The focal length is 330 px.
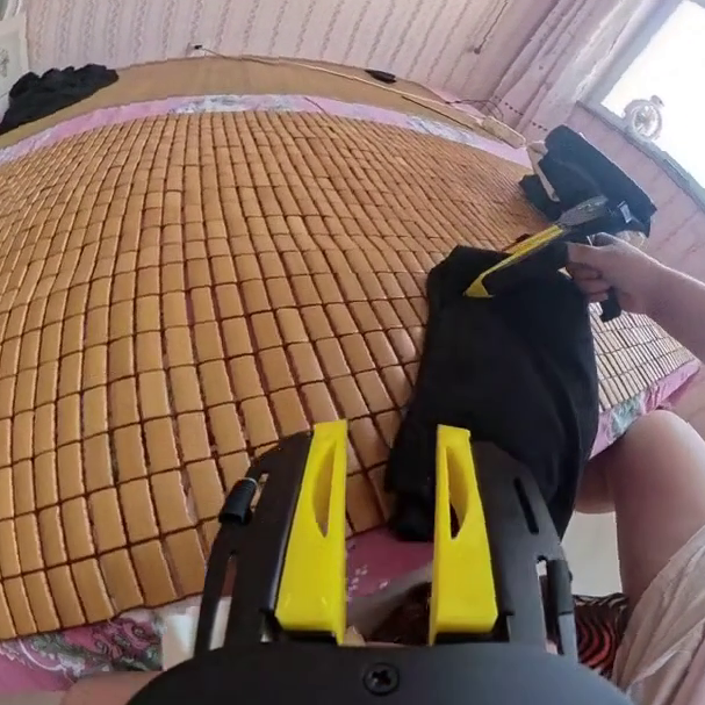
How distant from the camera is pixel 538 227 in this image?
67.8 centimetres

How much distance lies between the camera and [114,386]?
23.2 centimetres

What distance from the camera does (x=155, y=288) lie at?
299 mm

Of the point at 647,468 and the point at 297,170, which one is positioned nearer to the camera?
the point at 647,468

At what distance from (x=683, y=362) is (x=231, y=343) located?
3.352 feet

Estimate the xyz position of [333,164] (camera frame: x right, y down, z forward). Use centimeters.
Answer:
(-4.1, -34.4, 55.8)

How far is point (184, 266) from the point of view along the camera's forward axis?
0.326 metres

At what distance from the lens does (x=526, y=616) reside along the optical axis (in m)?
0.046

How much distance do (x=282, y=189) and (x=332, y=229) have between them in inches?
4.49

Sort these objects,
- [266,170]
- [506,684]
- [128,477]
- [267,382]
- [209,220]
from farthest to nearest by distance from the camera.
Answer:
[266,170] > [209,220] > [267,382] > [128,477] > [506,684]

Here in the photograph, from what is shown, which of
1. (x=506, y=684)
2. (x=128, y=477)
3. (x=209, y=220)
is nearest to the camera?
(x=506, y=684)

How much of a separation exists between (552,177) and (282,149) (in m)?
0.617

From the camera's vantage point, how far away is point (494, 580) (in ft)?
0.182

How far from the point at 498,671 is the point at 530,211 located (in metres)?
0.906

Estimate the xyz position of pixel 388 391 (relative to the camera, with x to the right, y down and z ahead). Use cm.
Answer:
(3.2, 3.5, 29.1)

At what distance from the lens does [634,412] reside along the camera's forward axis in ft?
1.396

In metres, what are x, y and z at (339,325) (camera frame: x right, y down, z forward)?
(-0.013, -0.026, 0.324)

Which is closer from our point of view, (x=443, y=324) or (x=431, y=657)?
(x=431, y=657)

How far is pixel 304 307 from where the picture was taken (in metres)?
0.329

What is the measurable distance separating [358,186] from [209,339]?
15.16 inches

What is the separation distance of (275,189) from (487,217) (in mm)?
400

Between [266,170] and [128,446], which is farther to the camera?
[266,170]

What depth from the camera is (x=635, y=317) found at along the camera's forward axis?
1.956 ft
